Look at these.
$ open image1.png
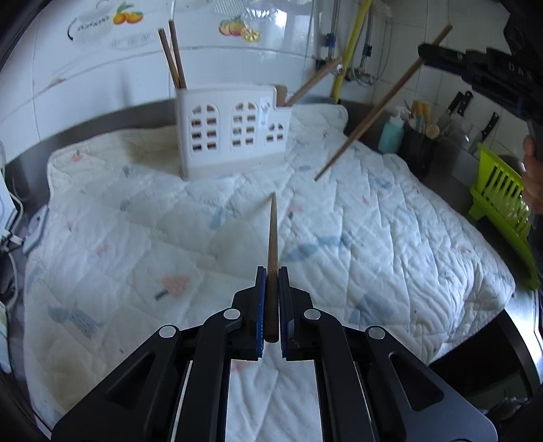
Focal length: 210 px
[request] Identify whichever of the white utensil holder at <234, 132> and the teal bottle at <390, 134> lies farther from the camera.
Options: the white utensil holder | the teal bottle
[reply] the teal bottle
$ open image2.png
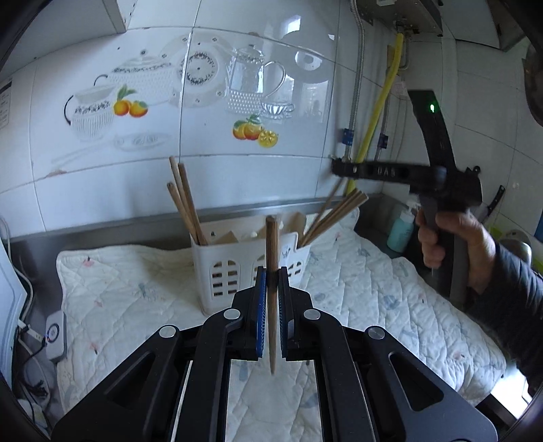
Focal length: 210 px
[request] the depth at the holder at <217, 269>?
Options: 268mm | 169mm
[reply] 268mm
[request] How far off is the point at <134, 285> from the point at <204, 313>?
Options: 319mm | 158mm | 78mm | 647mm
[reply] 158mm
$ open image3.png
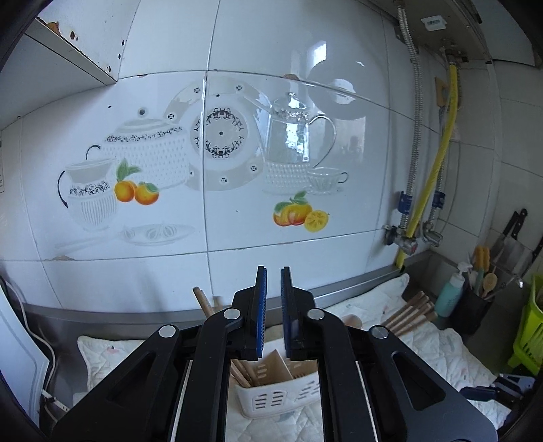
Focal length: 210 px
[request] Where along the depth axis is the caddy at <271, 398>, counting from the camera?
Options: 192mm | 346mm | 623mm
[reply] 192mm
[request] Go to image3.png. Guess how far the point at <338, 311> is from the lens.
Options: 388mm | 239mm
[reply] 388mm
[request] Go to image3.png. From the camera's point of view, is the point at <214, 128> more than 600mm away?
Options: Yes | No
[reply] No
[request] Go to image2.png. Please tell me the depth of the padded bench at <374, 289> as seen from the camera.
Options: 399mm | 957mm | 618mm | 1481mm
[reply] 399mm
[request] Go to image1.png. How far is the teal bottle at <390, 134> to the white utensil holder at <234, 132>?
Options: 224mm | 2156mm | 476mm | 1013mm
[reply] 476mm
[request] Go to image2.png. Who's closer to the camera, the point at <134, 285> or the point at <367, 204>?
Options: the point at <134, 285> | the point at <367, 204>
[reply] the point at <134, 285>
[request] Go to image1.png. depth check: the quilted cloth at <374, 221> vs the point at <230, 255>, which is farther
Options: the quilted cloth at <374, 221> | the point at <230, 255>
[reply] the quilted cloth at <374, 221>
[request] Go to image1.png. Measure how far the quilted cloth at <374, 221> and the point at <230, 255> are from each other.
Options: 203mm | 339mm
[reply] 203mm
